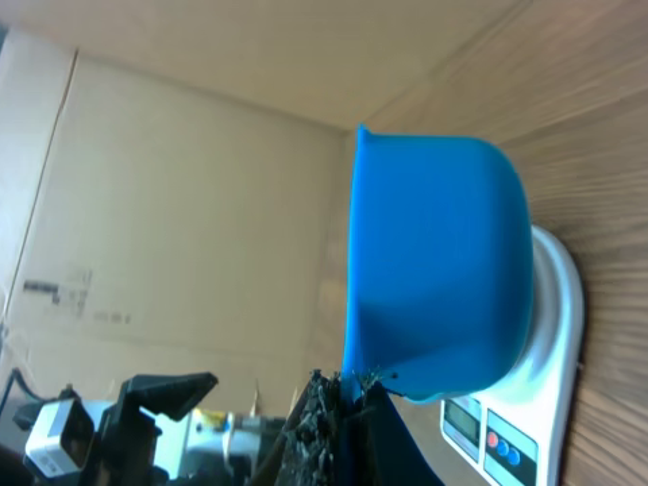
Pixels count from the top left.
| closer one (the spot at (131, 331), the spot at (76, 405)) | The spot at (76, 405) |
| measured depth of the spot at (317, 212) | 113.9 cm |
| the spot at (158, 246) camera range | 107.3 cm |
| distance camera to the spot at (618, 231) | 29.3 cm |
